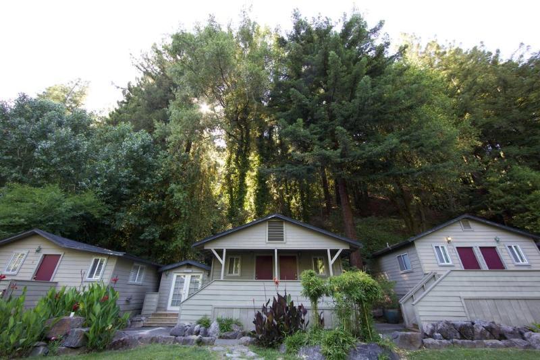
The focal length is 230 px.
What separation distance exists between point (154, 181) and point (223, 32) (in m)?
11.3

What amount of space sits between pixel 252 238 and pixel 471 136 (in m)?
17.2

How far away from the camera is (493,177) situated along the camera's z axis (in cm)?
1520

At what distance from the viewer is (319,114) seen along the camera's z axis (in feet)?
45.9

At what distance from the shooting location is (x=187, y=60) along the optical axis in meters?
16.0

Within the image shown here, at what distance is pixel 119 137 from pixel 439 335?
19769 millimetres

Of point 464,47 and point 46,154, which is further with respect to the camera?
point 464,47

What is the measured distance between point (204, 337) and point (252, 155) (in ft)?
45.3

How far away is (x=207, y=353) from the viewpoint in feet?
19.0

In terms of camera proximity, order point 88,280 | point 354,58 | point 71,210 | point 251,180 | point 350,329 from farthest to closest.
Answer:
point 251,180 > point 354,58 > point 71,210 > point 88,280 > point 350,329

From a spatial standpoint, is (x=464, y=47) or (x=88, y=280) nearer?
(x=88, y=280)

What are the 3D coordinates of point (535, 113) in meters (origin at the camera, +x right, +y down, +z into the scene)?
(19.28, -4.83, 16.98)

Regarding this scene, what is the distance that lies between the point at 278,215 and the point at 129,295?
8.17 m

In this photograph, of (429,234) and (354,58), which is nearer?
(429,234)

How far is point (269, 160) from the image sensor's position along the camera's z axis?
60.5 feet

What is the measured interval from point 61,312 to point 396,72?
18.8 metres

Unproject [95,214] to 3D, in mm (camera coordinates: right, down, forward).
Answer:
(-9421, 1877, 12633)

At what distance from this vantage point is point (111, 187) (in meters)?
14.4

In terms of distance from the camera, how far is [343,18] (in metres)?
16.3

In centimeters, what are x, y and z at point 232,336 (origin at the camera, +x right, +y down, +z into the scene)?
(-123, 513, 768)

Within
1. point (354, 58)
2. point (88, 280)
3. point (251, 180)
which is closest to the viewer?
point (88, 280)

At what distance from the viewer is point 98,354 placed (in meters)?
5.56

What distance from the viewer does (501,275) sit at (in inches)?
319
